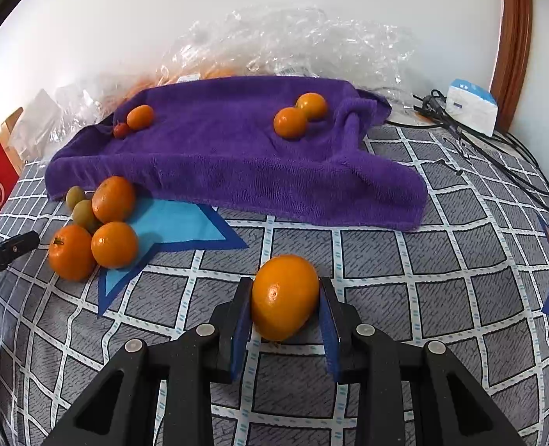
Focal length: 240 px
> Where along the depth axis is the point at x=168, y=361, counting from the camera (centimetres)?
6.3 centimetres
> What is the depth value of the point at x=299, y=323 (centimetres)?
9.7 centimetres
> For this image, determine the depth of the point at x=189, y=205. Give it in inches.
6.8 inches
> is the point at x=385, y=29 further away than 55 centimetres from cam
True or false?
false
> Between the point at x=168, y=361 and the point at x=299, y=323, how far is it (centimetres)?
5.7 centimetres
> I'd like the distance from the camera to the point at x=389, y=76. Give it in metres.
0.302 metres
